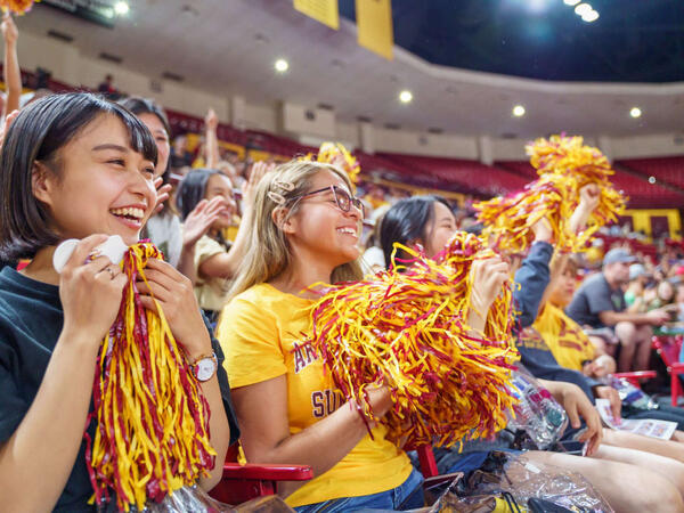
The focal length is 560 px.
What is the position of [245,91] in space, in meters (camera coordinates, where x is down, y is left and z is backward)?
(-3.55, 2.08, -11.98)

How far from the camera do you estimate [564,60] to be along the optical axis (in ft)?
18.5

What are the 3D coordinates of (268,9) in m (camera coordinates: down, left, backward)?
(-3.90, 1.16, -8.78)

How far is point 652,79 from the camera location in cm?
1066

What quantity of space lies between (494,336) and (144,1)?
341 inches

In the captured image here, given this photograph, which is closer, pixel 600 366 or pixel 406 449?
pixel 406 449

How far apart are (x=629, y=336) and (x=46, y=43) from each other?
32.1ft

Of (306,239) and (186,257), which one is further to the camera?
(186,257)

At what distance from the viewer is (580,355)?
2.60 metres

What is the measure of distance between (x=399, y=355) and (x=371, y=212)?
6.70 m

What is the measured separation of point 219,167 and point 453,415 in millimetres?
2718

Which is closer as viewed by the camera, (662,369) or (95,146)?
(95,146)

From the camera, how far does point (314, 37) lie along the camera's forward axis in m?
9.73

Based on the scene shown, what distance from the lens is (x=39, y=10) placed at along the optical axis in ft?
27.9

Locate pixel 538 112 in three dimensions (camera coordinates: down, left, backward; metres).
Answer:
(-3.50, -4.77, -13.48)

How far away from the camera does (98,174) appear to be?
3.13ft

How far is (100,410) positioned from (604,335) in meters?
3.67

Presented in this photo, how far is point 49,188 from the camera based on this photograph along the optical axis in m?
0.94

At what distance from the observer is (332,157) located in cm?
263

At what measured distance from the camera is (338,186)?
1.58m

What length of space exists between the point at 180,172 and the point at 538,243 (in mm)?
5787

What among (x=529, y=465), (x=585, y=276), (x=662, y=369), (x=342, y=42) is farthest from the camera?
(x=342, y=42)

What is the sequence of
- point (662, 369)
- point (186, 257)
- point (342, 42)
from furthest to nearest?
point (342, 42)
point (662, 369)
point (186, 257)
